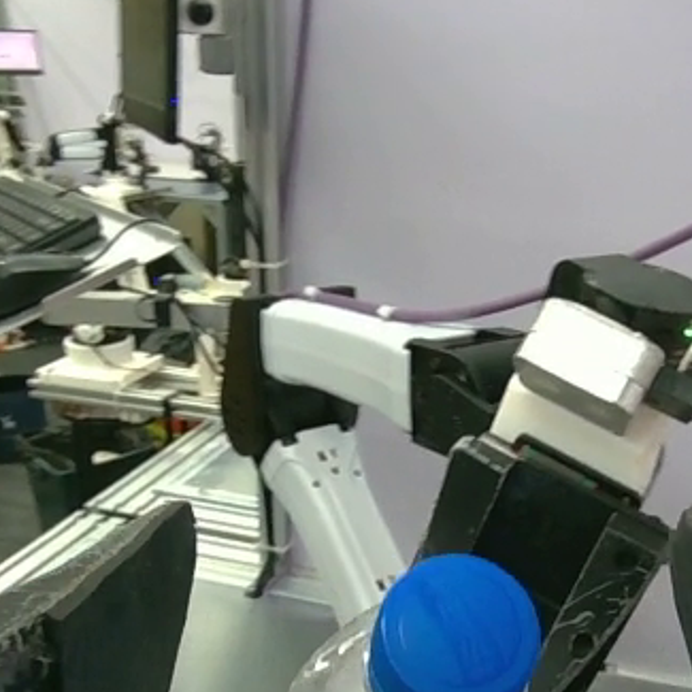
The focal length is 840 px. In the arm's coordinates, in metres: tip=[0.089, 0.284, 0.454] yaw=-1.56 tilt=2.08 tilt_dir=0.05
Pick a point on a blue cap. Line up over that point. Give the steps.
Blue cap: at (454, 654)
Spot straight below the gripper: (427, 590)
Gap right in the image ~ 0.006 m
Gap up in the image ~ -0.011 m
Image right, in the arm's axes = (cos(yaw), sin(yaw)) = (cos(-1.56), sin(-1.56)) = (0.011, -1.000)
Image up, in the arm's axes = (-sin(yaw), cos(yaw)) = (1.000, 0.011)
Move = gap right * image right + gap up * image up = 0.006 * (0.011, -1.000) + (-0.011) * (1.000, 0.011) = (-0.011, -0.006) m
New position = tip + move = (0.089, 0.284) + (-0.011, -0.006) = (0.078, 0.278) m
Length of the move = sqrt((-0.011)**2 + (-0.006)**2) = 0.013 m
Lined up already (within 0.02 m)? 0.013 < 0.02, so yes
